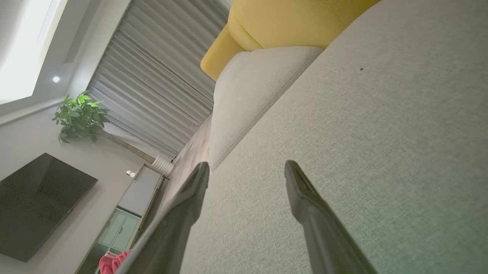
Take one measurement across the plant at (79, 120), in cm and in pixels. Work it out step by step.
Physical span ≈ 78.0 cm
Endpoints: (65, 143), (92, 100)
Apparent span = sqrt((92 - 65)^2 + (143 - 100)^2) = 51 px
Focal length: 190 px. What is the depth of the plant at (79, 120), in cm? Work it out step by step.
Depth = focal length * physical span / apparent span = 190 * 78.0 / 51 = 290.6 cm
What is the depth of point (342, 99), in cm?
24.0
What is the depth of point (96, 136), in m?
3.156
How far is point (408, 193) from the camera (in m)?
0.131
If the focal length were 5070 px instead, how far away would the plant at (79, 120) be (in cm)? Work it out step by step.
Depth = focal length * physical span / apparent span = 5070 * 78.0 / 51 = 7754.1 cm
